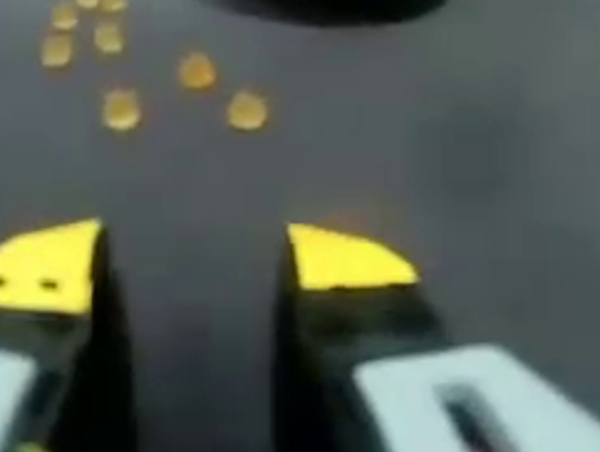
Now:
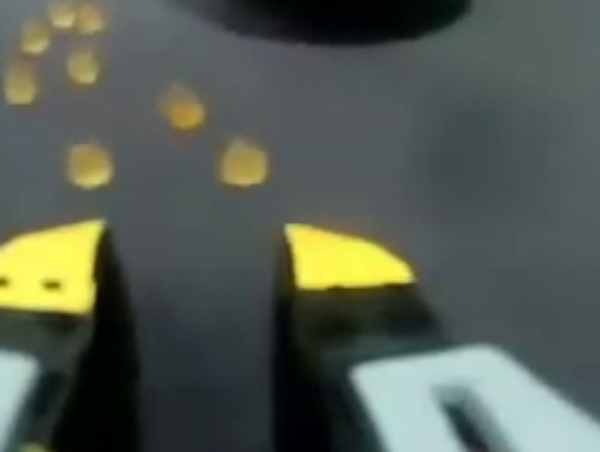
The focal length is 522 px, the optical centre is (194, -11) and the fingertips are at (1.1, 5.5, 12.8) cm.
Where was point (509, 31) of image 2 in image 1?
[492, 29]
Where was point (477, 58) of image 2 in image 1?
[462, 54]
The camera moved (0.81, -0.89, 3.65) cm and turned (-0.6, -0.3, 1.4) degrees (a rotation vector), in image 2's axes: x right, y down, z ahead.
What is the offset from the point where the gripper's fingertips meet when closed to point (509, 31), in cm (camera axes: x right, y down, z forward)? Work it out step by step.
Match in image 1: (492, 29)
Lens distortion: too large to triangulate
Depth by eye ≈ 25.6 cm
Right of the camera ≈ 17.8 cm
Down from the camera ≈ 2.3 cm
From the fingertips = (right, down, depth) - fingertips = (17.8, 2.3, 25.6) - (1.1, 5.5, 12.8) = (16.7, -3.2, 12.8) cm
Would the fingertips close on that exact spot? no
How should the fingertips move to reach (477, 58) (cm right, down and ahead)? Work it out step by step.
Match in image 1: (462, 54)
Lens distortion: too large to triangulate
Depth by eye ≈ 23.1 cm
Right of the camera ≈ 14.1 cm
Down from the camera ≈ 3.4 cm
From the fingertips = (right, down, depth) - fingertips = (14.1, 3.4, 23.1) - (1.1, 5.5, 12.8) = (13.0, -2.1, 10.3) cm
Would the fingertips close on that exact spot? no
